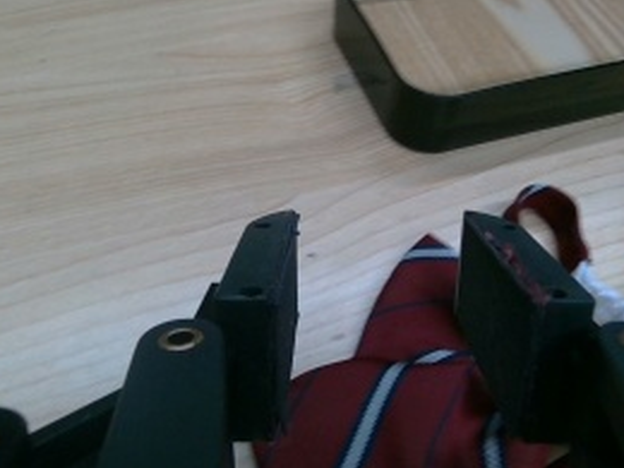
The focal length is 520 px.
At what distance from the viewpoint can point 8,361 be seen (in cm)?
15.7

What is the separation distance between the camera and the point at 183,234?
7.21 inches

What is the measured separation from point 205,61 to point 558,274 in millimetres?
195

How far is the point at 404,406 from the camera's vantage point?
133 mm

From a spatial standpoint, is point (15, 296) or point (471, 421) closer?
point (471, 421)

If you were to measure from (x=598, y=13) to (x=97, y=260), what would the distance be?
25.8cm

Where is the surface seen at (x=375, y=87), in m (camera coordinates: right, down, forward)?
(0.026, -0.060, 0.210)

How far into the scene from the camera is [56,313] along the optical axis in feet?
0.54

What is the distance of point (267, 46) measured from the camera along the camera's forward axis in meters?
0.24

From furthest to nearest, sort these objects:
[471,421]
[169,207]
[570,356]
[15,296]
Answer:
[169,207]
[15,296]
[471,421]
[570,356]

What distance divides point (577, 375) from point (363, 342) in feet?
0.30

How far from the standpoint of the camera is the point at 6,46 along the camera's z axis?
233 millimetres

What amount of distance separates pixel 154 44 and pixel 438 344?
0.18m

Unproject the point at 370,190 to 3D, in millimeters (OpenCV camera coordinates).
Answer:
(22, -16, 197)

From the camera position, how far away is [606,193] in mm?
201

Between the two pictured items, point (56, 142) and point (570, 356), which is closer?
point (570, 356)

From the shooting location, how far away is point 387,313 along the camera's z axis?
0.17 meters

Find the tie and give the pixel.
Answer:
[397, 418]
